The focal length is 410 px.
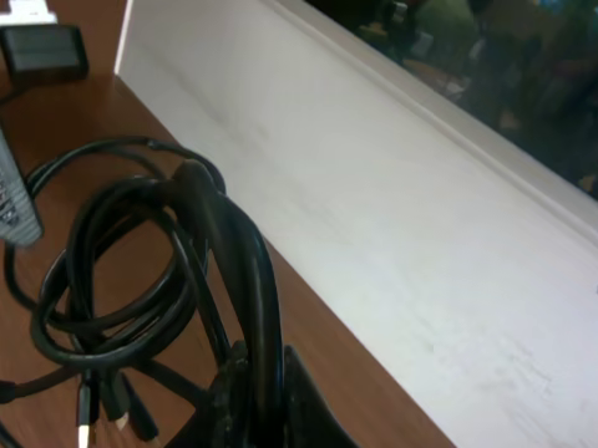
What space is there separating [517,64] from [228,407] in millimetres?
621

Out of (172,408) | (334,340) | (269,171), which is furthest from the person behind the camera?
(269,171)

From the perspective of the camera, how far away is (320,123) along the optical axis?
0.68 m

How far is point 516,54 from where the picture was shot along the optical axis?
0.55 meters

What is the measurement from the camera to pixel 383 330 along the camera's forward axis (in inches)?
27.14

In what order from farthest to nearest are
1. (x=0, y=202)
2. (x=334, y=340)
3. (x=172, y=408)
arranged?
(x=334, y=340)
(x=172, y=408)
(x=0, y=202)

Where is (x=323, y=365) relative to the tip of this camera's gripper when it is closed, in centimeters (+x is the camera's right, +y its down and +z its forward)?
(4.4, 19.1, 55.4)

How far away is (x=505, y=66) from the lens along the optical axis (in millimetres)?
561

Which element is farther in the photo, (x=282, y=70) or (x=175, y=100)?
(x=175, y=100)

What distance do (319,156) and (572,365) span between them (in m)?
0.46

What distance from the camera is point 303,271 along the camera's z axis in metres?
0.77

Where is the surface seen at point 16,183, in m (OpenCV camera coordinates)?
(-0.161, -0.023, 0.219)

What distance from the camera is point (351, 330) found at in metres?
0.73

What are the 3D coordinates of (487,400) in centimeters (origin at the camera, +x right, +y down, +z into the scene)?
(27.2, 25.5, 60.2)

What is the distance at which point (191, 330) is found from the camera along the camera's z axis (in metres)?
0.58

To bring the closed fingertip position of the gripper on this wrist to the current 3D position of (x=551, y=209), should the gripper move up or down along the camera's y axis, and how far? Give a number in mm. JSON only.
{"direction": "up", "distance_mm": 52}

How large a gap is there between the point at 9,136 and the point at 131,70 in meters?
0.38

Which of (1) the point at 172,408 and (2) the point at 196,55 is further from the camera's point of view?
(2) the point at 196,55

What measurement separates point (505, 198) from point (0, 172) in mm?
533

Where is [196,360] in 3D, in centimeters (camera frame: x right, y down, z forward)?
(-14.4, 19.0, 55.5)

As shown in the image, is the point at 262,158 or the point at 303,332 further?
the point at 262,158

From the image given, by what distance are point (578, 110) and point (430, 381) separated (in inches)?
17.15

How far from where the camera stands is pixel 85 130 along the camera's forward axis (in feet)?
2.66

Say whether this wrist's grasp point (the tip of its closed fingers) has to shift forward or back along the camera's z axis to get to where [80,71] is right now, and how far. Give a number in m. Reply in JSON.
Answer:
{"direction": "forward", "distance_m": 0.135}

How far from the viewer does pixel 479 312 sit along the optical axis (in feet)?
1.91

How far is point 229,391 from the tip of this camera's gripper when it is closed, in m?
0.03

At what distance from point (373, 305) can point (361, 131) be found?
288mm
